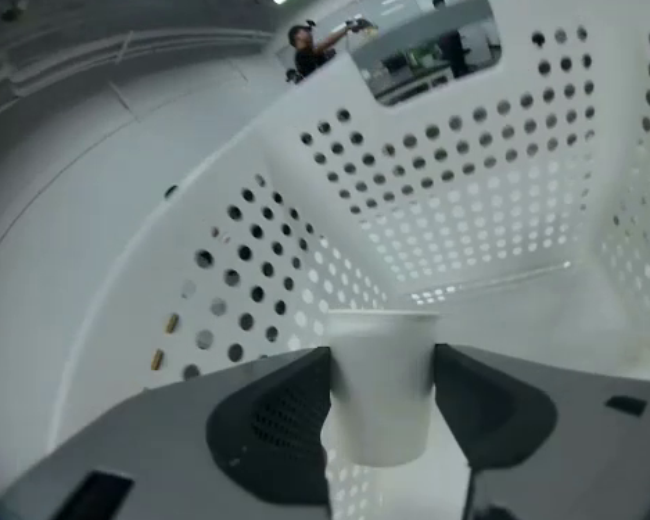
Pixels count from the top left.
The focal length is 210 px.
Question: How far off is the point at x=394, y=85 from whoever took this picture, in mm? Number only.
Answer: 1192

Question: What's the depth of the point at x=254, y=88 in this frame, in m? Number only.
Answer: 3.246

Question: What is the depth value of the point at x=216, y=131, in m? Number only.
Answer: 2.530

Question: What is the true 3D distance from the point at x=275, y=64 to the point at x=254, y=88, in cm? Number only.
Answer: 159.1

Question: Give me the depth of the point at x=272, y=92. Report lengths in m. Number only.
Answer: 3.650

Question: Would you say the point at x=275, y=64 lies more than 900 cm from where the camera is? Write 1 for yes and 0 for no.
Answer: 0

